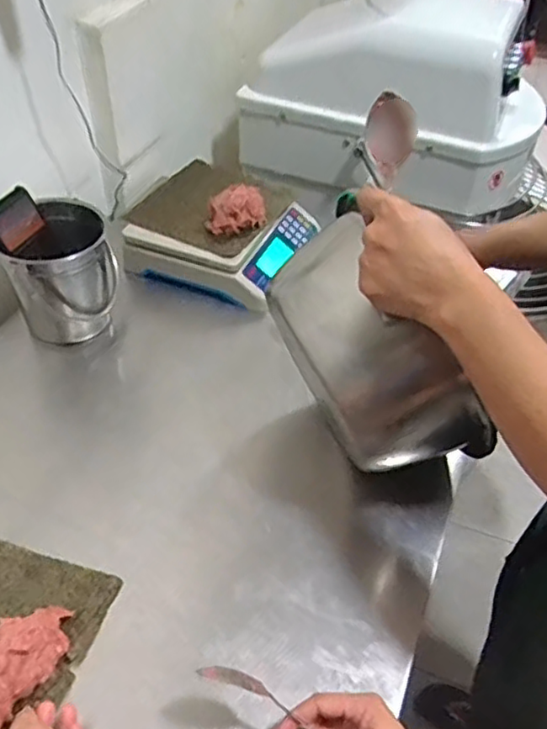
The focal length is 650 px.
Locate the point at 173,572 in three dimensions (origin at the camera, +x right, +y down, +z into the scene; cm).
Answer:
(-9.6, 20.1, 60.6)

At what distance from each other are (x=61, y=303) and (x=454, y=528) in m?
1.145

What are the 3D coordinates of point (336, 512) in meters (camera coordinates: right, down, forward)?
(0.065, 0.155, 0.655)

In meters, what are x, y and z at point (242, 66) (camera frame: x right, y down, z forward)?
(-0.059, -0.573, 1.338)

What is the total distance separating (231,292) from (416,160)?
0.471m

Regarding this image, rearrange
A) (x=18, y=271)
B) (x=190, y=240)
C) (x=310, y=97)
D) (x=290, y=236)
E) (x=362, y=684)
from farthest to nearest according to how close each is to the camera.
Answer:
(x=310, y=97)
(x=290, y=236)
(x=190, y=240)
(x=18, y=271)
(x=362, y=684)

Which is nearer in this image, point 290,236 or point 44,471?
point 44,471

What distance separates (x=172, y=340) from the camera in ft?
2.978

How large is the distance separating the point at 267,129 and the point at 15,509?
2.788 ft

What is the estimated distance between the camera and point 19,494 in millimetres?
665

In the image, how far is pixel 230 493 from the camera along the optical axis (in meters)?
0.674

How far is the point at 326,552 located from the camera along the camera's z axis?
0.622 metres

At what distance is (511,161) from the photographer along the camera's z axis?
44.54 inches

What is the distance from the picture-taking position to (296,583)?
59.9 cm

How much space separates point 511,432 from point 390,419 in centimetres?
13.8

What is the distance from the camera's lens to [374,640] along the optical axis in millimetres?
560

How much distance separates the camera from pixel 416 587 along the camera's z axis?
0.595 meters

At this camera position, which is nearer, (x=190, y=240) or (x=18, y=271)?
(x=18, y=271)

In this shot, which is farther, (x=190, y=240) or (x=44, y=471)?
(x=190, y=240)

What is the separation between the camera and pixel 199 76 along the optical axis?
3.919 feet

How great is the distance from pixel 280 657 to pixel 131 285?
1.928 feet

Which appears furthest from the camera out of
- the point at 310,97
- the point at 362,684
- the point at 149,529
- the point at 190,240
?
the point at 310,97

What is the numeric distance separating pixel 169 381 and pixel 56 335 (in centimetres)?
14.8
